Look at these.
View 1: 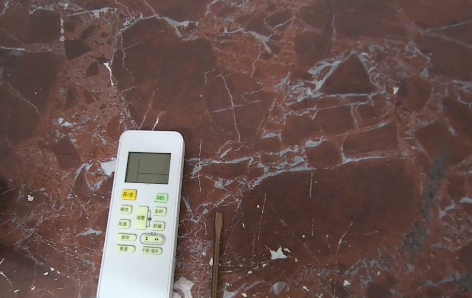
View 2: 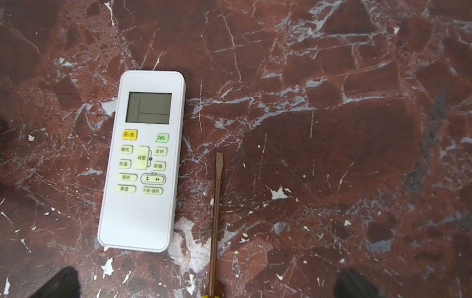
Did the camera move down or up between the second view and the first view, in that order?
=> up
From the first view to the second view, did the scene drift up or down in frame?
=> up
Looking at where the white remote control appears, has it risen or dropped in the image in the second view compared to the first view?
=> risen
